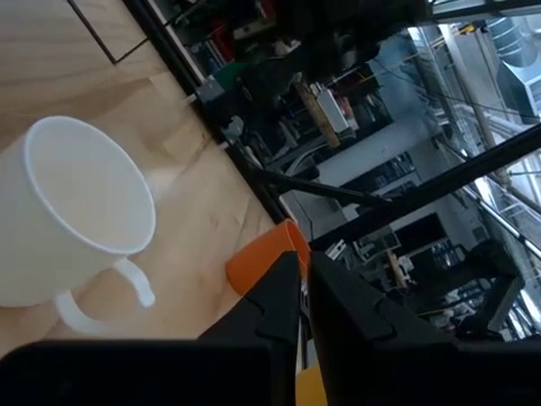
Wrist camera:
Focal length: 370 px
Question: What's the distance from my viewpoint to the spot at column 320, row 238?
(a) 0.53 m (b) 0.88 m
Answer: b

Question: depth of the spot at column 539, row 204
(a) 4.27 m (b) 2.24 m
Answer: a

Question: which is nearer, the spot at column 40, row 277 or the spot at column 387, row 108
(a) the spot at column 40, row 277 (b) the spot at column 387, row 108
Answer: a

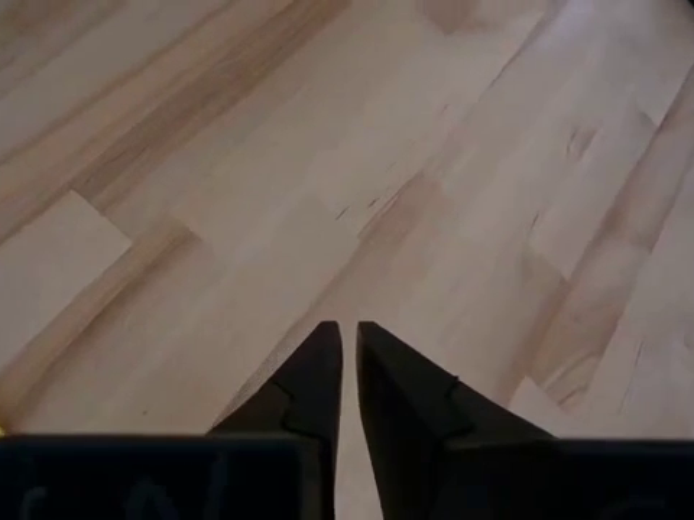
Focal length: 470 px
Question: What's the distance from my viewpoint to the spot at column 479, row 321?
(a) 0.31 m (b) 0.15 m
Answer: a

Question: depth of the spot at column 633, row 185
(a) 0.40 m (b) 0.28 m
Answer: a

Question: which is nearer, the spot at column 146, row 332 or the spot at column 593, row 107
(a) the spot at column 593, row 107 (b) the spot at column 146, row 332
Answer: b

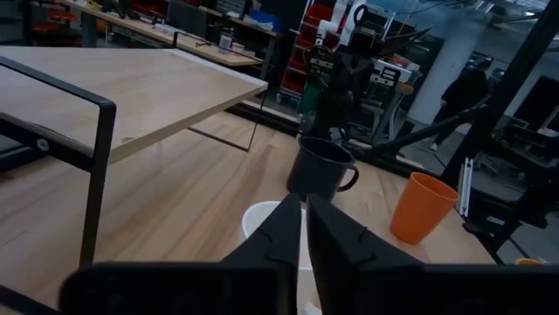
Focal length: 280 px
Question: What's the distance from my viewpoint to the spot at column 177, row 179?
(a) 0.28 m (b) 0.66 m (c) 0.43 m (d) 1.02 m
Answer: c

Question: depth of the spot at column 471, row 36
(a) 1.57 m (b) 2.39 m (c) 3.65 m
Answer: c

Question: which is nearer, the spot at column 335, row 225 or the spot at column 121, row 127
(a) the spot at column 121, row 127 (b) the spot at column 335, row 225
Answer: b

